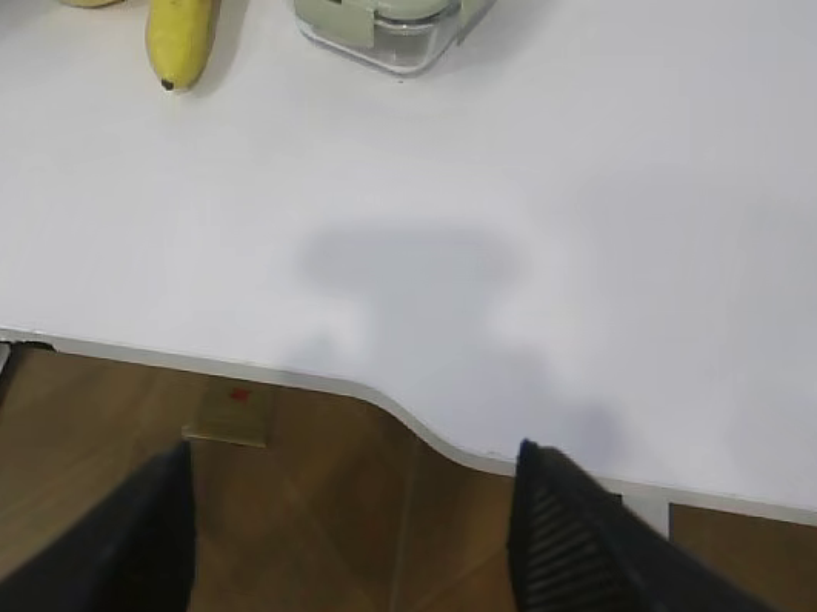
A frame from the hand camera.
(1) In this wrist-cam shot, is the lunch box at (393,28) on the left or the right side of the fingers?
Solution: Should be right.
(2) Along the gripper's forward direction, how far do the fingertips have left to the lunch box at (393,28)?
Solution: 0.291 m.
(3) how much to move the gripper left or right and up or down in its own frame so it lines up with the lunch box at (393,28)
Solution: Move the gripper 0.026 m to the right and 0.059 m up.
